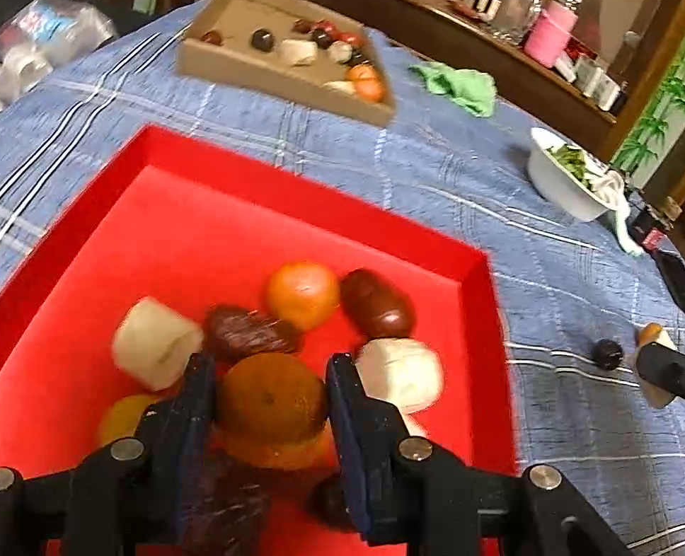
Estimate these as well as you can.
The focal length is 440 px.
sensor-to-spot at (582, 429) distance: 259 mm
distance from camera to the spot at (314, 280): 205 mm
measured depth of the spot at (496, 458): 192 mm
the spot at (566, 385) range from camera: 282 mm
the spot at (518, 56) depth estimate: 791 mm
depth to the spot at (393, 234): 275 mm
distance camera to the spot at (591, 477): 235 mm
